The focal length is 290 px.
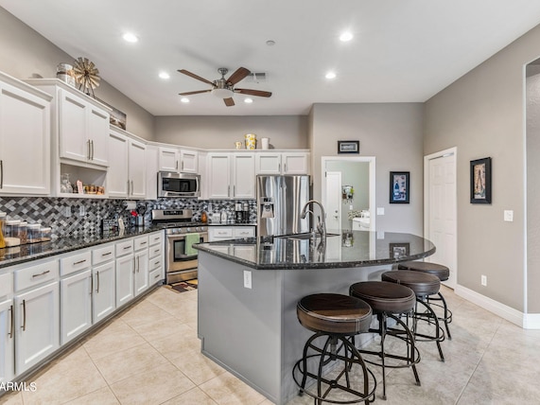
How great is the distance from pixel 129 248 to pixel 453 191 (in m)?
4.40

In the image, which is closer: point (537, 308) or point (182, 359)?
point (182, 359)

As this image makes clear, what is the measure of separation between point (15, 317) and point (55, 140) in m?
1.52

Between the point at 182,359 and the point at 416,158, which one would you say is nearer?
the point at 182,359

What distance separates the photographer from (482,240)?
3468 millimetres

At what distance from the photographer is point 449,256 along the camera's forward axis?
4.18 metres

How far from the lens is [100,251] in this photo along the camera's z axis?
285cm

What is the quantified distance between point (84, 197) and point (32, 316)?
4.32 ft

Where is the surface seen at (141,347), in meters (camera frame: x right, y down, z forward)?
(-1.15, 1.30, 2.55)

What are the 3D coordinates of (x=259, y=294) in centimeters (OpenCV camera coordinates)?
(-7, 62, 191)

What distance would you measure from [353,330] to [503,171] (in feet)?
9.44

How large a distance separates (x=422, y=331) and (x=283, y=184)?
116 inches

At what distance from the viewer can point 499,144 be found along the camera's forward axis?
3.21 m

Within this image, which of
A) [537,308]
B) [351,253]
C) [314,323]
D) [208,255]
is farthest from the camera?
[537,308]

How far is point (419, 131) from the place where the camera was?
480 cm

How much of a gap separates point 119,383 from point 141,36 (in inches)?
122

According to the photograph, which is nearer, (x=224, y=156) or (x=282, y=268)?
(x=282, y=268)

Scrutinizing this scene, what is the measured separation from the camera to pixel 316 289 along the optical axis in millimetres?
2010

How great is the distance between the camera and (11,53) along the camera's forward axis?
257cm

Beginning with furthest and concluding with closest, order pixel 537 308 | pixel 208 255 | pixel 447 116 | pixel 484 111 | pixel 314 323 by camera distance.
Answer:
pixel 447 116 → pixel 484 111 → pixel 537 308 → pixel 208 255 → pixel 314 323

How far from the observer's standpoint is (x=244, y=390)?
195cm

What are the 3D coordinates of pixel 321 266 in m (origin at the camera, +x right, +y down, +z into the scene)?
(0.29, 0.37, 1.63)

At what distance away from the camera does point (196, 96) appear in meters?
4.58
